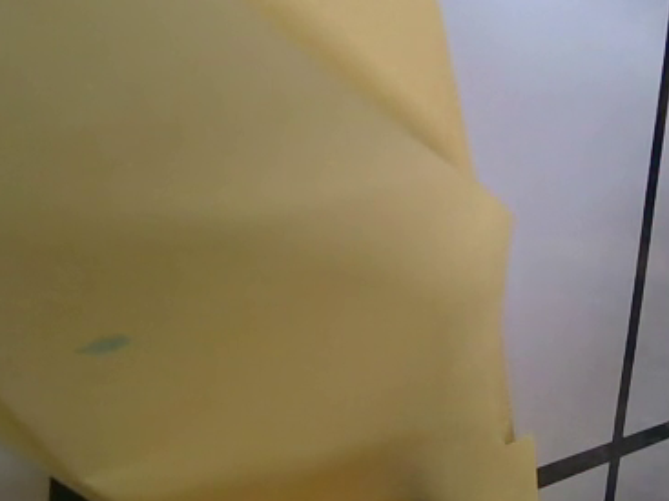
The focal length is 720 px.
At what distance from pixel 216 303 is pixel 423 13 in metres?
0.042

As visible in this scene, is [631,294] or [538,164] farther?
[631,294]

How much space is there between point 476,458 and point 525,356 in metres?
0.018

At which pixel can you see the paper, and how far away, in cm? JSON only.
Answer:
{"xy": [216, 161], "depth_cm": 7.1}

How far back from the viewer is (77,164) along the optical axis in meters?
0.064

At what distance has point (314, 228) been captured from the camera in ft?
0.260

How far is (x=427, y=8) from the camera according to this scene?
86 millimetres

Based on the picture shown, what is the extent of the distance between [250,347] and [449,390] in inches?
1.27

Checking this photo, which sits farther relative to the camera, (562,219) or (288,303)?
(562,219)

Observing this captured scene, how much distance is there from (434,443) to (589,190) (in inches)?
1.92

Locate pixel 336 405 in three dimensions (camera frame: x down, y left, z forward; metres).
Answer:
(0.018, 0.000, 0.084)

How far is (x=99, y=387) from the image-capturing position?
0.220ft

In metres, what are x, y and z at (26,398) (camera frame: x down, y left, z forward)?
(0.012, 0.026, 0.064)

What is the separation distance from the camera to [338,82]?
79 millimetres

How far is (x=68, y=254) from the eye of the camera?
2.52 inches

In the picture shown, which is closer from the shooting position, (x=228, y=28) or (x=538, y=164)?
(x=228, y=28)

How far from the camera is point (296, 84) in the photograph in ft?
0.248

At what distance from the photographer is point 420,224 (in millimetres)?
89
